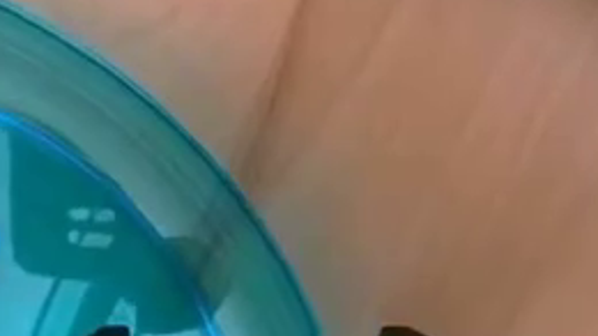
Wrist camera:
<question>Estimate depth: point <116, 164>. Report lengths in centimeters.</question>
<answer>10.9 centimeters</answer>
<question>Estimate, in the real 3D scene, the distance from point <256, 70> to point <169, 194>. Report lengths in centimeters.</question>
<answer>2.2 centimeters</answer>
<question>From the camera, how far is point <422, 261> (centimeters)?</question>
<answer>11.1 centimeters</answer>
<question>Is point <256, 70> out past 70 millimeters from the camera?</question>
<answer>Yes</answer>
